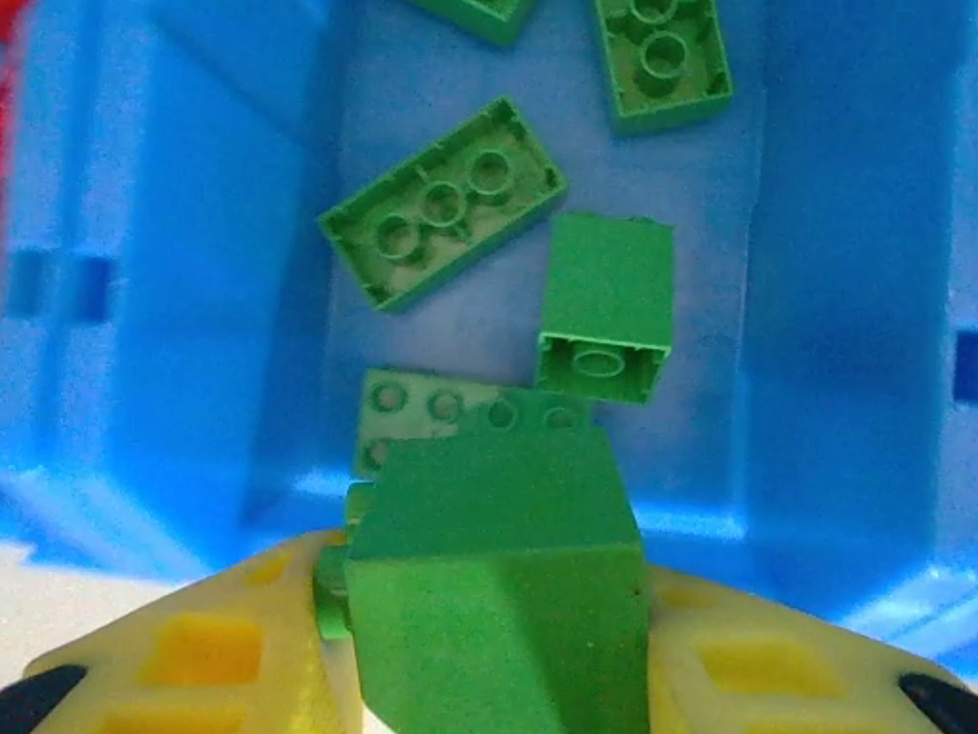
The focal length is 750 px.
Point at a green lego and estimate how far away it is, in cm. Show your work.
Location: (456, 201)
Edge pixels: (351, 269), (538, 145)
Size in pixels = √((538 - 351)² + (269 - 145)²) = 224 px
Physical size ≈ 6.5 cm
Distance = focal length × physical size / size in pixels = 750 × 6.5 / 224 = 21.8 cm
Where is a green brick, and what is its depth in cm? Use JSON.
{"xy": [660, 29], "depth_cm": 21.0}
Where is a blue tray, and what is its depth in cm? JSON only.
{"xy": [855, 448], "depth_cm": 15.0}
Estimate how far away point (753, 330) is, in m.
0.218
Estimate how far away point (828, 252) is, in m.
0.173
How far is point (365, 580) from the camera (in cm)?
7.3
